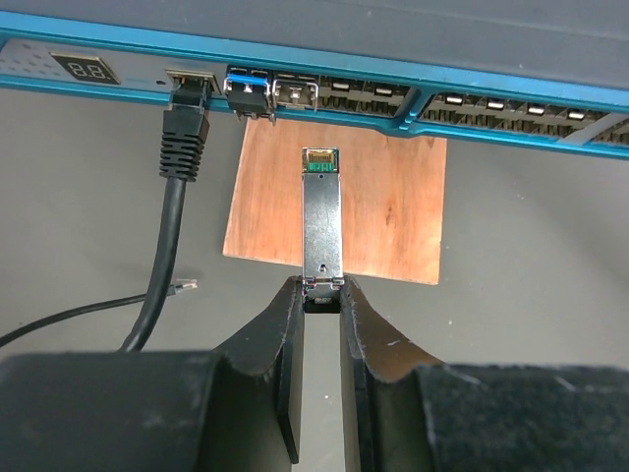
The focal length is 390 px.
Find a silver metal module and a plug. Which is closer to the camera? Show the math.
Silver metal module: at (321, 216), depth ≈ 13.6 cm
Plug: at (183, 286), depth ≈ 36.9 cm
Depths: 13.6 < 36.9
Closer: silver metal module
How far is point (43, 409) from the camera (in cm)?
3.1
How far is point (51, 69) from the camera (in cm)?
13.0
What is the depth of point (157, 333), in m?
0.369
